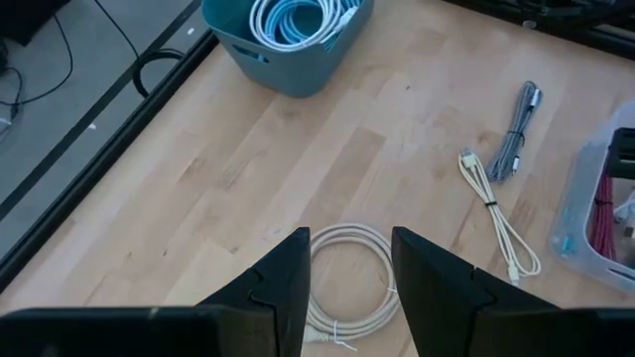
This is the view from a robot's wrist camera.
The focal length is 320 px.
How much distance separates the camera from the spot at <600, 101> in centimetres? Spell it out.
forty-five centimetres
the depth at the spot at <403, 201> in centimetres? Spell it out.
forty-three centimetres
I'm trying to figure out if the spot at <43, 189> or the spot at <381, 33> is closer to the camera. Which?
the spot at <381, 33>
